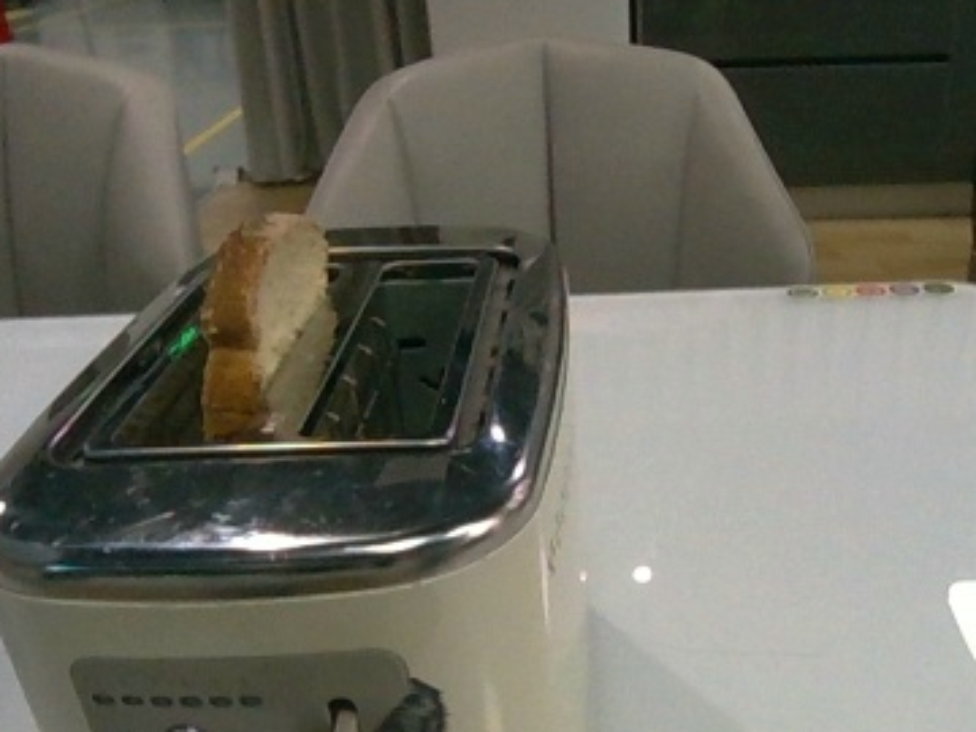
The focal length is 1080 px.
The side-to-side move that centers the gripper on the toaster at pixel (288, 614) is 0.08m to the left.
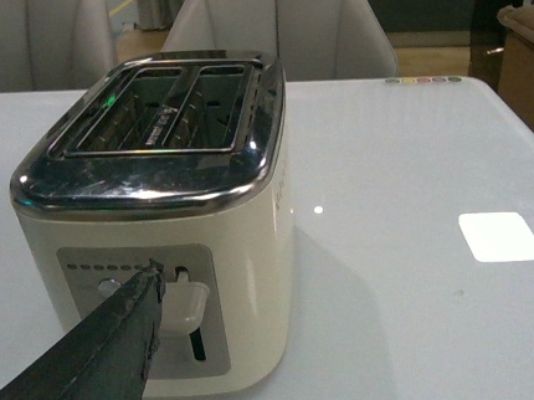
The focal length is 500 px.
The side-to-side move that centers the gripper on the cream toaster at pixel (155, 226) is 0.09m to the left.
